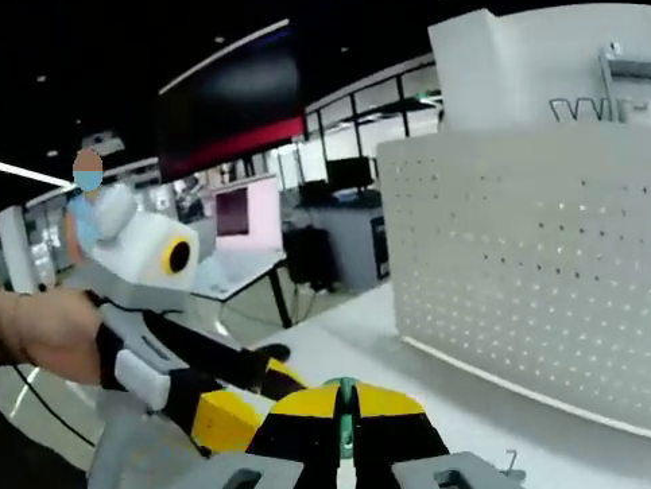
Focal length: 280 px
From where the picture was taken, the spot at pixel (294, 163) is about 218.9 in away.
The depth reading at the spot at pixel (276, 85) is 24.6 in.
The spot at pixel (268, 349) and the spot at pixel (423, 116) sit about 149.2 in from each other.
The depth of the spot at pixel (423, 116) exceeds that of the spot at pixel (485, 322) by 121.8 in.
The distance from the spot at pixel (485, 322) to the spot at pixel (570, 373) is 6.1 in.
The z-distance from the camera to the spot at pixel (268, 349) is 21.2 in.
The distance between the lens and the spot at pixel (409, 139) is 15.4 in.
